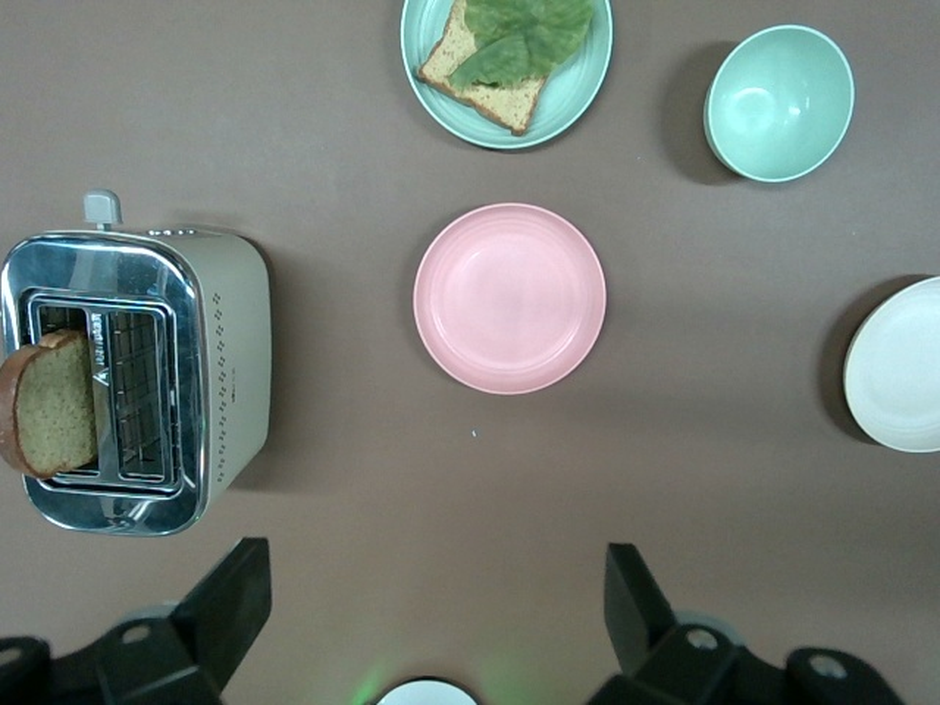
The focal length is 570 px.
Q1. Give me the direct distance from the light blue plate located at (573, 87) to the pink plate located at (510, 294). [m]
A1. Looks like 0.213 m.

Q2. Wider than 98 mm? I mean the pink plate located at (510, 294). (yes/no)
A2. yes

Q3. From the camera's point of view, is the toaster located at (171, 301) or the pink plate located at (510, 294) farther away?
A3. The pink plate is further away.

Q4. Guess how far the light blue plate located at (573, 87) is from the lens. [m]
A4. Approximately 0.553 m.

